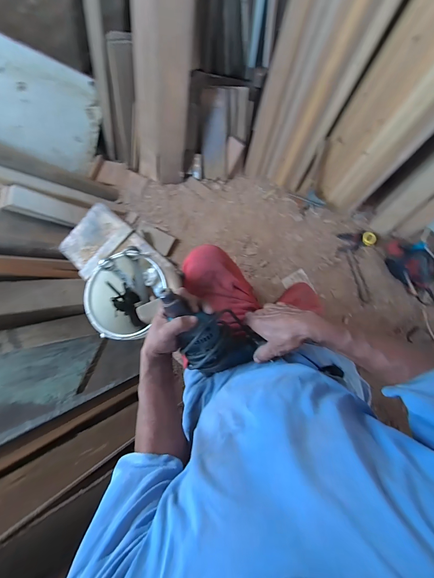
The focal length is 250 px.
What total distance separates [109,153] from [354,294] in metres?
1.487

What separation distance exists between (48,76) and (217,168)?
776 millimetres

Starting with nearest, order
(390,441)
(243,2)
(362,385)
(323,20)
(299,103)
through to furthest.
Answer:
(390,441) < (362,385) < (323,20) < (299,103) < (243,2)

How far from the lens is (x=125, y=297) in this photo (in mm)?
658

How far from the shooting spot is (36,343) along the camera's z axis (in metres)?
0.871

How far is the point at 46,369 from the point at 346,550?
0.768 m

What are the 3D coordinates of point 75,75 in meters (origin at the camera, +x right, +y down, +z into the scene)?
(-0.599, -0.911, 1.046)

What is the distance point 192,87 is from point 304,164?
696 millimetres

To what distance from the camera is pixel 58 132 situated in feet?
3.676

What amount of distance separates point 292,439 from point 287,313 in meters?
0.198

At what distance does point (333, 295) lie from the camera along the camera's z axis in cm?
128.4

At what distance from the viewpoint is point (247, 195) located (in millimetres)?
1367

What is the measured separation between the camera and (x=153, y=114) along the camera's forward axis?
1059 millimetres

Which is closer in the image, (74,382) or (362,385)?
(362,385)

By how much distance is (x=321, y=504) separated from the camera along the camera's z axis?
0.217 m

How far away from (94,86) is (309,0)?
92.9 cm

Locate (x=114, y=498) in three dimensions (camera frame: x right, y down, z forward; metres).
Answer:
(-0.132, 0.270, 0.347)

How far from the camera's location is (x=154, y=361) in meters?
0.450

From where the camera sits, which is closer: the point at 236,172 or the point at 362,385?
the point at 362,385

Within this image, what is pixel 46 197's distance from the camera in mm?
992

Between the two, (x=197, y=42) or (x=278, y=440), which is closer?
(x=278, y=440)

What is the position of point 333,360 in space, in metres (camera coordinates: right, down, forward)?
(0.242, 0.146, 0.531)

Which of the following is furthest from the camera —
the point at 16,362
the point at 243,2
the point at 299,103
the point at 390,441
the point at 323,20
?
the point at 243,2
